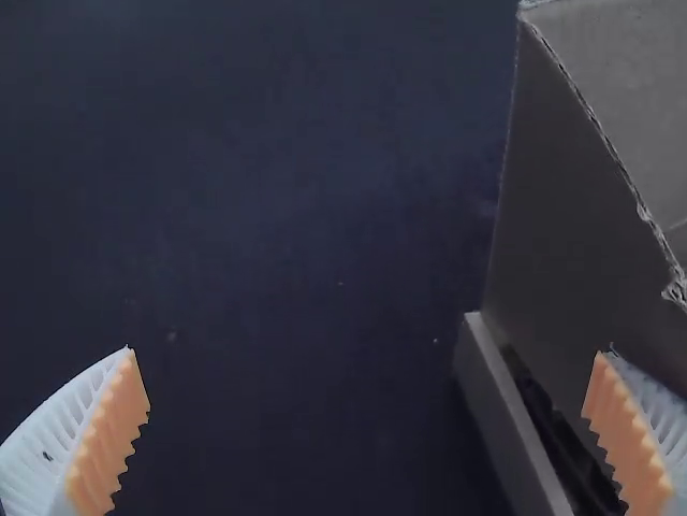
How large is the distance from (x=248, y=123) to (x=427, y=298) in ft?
0.53

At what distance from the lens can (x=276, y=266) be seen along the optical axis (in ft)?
1.03

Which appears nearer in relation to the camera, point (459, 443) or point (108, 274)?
point (459, 443)

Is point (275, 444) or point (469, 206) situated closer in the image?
point (275, 444)

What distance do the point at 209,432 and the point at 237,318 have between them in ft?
0.20

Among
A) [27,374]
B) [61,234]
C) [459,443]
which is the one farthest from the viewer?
[61,234]

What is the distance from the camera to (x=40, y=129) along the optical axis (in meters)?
0.38

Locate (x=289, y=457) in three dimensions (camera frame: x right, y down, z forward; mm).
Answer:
(-39, 90, 270)

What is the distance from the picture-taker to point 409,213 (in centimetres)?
32.2

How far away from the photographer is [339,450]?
0.27 metres

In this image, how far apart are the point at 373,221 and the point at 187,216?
11.0cm

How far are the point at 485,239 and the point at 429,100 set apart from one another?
102 mm

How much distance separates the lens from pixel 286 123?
35.8cm

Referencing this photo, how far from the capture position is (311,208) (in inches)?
12.94

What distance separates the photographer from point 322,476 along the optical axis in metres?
0.27

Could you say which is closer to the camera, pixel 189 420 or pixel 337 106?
pixel 189 420

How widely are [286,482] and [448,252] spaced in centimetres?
14.4

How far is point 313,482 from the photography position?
10.40 inches

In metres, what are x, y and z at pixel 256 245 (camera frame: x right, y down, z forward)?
(-0.063, -0.013, 0.321)

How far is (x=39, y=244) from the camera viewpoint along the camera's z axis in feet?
1.10

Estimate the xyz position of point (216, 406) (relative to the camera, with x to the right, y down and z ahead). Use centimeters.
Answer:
(-7.8, 6.9, 28.3)

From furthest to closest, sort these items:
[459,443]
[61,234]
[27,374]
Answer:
[61,234], [27,374], [459,443]

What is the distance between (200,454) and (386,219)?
15.9 cm
